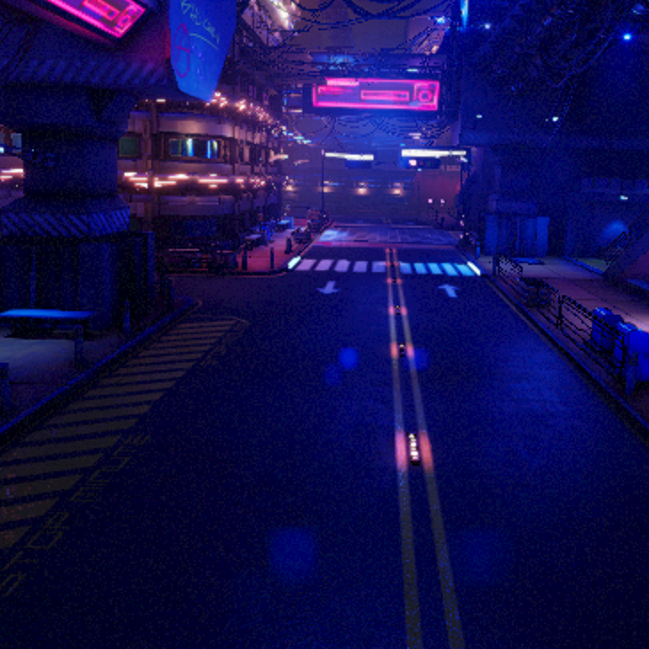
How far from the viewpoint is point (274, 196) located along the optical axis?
49.1 m

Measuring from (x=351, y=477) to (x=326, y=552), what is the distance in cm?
201

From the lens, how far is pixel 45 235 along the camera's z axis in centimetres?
1845

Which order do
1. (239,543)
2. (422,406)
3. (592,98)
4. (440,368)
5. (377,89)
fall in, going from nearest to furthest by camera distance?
(239,543)
(422,406)
(440,368)
(592,98)
(377,89)

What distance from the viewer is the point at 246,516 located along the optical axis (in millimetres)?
9381

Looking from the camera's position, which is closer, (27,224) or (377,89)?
(27,224)

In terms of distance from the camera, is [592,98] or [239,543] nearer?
[239,543]

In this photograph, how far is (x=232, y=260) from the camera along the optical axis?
2929 centimetres

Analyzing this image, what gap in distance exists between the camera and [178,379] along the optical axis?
1503 cm

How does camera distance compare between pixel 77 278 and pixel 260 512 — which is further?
pixel 77 278

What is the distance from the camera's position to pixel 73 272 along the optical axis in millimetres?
18283

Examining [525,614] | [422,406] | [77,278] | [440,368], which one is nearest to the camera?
[525,614]

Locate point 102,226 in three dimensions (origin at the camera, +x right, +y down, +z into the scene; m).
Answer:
(-7.15, -3.34, 19.07)

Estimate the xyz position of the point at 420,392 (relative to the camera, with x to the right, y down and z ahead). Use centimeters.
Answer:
(241, 156, 1416)

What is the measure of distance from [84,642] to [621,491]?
819 cm

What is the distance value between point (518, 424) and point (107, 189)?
1525 cm

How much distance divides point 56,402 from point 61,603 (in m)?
6.63

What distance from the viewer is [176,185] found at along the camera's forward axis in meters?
32.3

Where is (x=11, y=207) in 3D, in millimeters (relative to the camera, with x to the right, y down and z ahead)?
(-9612, -3799, 18347)

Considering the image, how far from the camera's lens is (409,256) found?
36370 millimetres

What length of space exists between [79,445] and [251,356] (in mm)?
5849

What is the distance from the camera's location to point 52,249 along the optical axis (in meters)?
18.0

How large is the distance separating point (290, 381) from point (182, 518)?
5853mm
